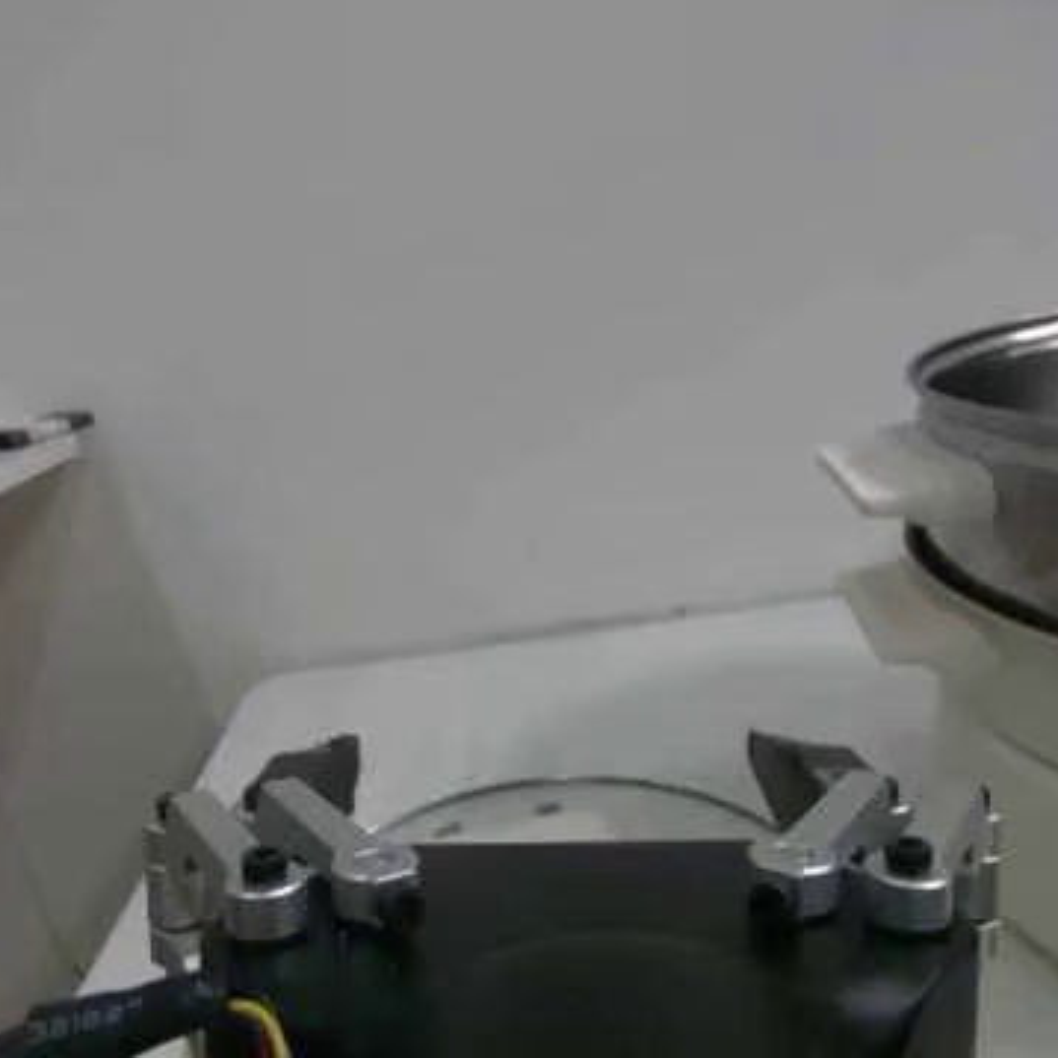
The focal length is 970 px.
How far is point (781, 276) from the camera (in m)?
0.677
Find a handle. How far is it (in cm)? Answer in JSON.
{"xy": [914, 483], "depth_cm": 34.7}
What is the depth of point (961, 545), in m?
0.359
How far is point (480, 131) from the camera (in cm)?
65.7
